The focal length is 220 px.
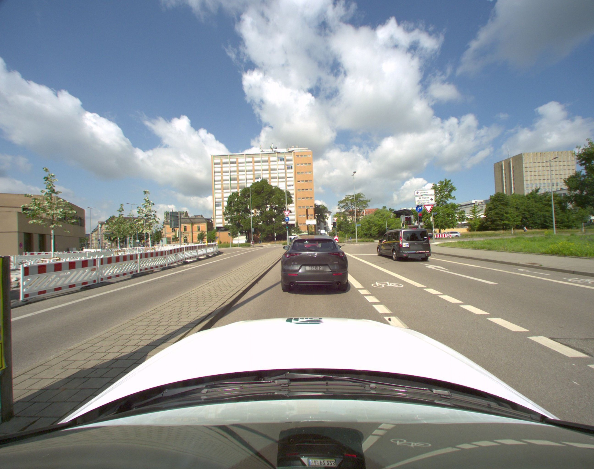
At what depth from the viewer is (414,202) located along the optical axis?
19916 mm

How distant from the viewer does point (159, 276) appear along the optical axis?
31.5 feet

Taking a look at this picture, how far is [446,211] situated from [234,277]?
62.5m

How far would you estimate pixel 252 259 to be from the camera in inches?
577

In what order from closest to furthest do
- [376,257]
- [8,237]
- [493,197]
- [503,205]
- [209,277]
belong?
[209,277] → [376,257] → [8,237] → [503,205] → [493,197]

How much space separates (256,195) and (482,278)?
65.1 meters

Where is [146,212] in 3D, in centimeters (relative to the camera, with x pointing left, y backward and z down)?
(1290, -1853, -171)

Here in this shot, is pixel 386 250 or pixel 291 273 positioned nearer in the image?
pixel 291 273

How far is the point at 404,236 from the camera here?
1192cm

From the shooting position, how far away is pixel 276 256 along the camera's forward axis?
49.5 ft

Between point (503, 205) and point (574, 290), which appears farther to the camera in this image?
point (503, 205)

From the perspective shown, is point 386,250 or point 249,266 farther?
point 386,250

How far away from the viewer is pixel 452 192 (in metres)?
58.8

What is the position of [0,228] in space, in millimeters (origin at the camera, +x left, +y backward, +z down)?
(24783, -18333, -402)

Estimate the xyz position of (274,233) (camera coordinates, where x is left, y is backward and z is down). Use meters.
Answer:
(8.12, -67.75, 0.00)

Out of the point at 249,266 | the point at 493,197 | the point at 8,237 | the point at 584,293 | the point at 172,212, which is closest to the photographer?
the point at 584,293

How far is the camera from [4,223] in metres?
18.4

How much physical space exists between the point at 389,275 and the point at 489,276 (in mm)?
3221

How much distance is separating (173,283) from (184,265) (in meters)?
6.50

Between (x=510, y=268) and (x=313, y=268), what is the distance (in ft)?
29.3

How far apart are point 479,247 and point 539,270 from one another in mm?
8516

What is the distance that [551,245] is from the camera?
38.2 ft

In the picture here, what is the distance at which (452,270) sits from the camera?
29.2 feet
